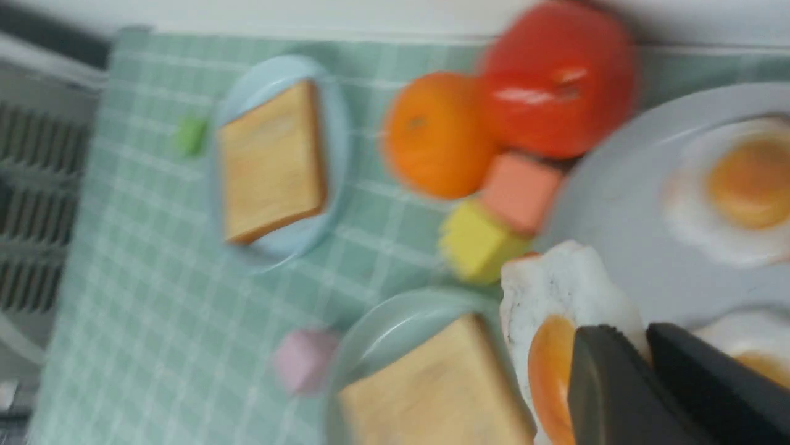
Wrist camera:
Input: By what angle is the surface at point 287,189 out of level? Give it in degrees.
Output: 1
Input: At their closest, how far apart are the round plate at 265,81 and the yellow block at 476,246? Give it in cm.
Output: 13
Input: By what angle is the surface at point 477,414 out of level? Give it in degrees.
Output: 7
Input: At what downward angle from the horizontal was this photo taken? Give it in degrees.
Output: 48
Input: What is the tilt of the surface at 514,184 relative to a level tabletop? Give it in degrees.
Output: 7
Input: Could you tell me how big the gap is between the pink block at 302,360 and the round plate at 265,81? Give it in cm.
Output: 7
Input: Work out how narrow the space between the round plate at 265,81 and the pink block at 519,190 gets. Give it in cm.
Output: 15
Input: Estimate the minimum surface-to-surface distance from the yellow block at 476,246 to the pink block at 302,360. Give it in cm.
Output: 12
